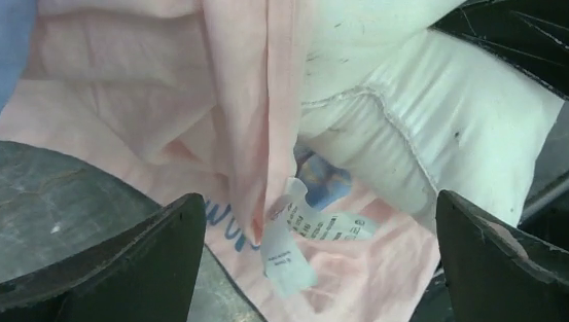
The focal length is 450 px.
Prompt: Determine whether point (494, 305) is positioned farther from the camera than point (280, 64). True or false?
Response: False

Prompt: How far do you reckon point (555, 175) is from point (494, 305)?
Response: Approximately 52.3 centimetres

Prompt: Tell me if point (555, 175) is farther away than point (153, 110). True or false?
Response: True

Prompt: Find the depth of point (296, 103).
Response: Approximately 18.8 centimetres

Prompt: Give me the range from the camera to point (313, 114).
Response: Approximately 22.0 centimetres

Prompt: Depth reading at point (363, 147)?
Response: Approximately 23.2 centimetres

